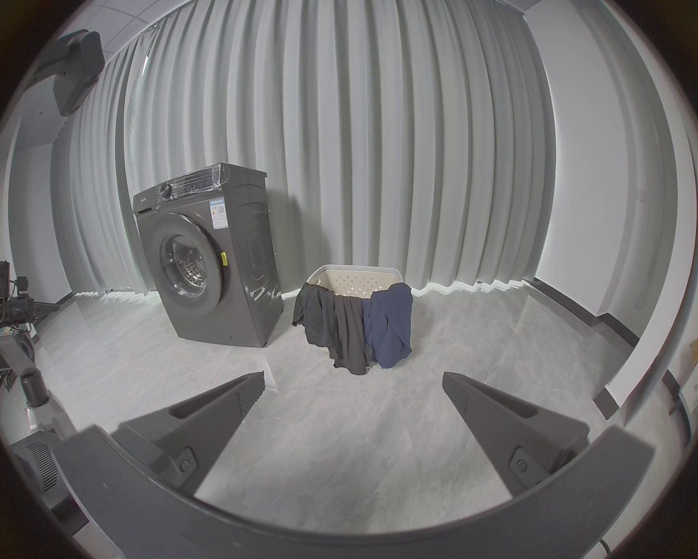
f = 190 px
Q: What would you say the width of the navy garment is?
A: Just about 17.3 cm.
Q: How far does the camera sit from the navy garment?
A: Approximately 66.4 cm.
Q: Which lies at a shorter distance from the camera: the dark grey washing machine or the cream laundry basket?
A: Closer: the dark grey washing machine
